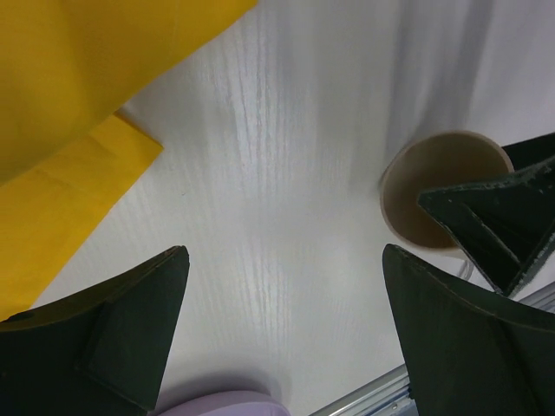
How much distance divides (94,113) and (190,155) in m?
0.05

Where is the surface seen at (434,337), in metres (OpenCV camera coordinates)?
(0.044, 0.038, 0.098)

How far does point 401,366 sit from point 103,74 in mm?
506

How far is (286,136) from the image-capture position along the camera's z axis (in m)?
0.20

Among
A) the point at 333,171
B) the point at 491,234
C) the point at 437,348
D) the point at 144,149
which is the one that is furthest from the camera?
the point at 333,171

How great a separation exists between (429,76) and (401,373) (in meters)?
0.43

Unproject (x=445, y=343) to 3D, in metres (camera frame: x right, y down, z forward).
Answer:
(0.044, 0.036, 0.090)

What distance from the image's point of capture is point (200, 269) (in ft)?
0.73

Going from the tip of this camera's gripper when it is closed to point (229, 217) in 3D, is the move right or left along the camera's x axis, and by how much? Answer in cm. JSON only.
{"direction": "left", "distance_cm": 3.3}

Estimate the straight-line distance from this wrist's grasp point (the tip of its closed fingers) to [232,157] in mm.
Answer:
67

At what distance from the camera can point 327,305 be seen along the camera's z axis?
312 mm

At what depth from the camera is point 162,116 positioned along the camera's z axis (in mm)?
161

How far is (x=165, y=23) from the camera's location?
0.14 m

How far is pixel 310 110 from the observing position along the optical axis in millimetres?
195

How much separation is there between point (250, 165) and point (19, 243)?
121 millimetres

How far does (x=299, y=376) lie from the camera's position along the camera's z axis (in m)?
0.36

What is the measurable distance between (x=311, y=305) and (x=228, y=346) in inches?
3.11

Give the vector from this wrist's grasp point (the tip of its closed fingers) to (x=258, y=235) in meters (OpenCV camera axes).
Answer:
(-0.016, -0.001, 0.080)

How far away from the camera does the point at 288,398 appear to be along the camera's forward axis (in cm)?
37.6

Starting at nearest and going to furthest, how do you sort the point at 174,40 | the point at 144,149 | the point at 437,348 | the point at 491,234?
the point at 437,348, the point at 174,40, the point at 144,149, the point at 491,234

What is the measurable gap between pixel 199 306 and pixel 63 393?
0.17 metres

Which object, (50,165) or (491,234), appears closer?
(50,165)

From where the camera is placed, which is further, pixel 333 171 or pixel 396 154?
pixel 396 154

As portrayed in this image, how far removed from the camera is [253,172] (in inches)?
7.83

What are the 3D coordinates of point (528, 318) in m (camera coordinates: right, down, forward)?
(0.051, 0.023, 0.069)

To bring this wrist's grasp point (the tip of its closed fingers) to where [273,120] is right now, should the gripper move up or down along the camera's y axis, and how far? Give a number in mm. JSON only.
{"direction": "up", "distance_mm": 68}

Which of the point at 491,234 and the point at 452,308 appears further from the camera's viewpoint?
the point at 491,234
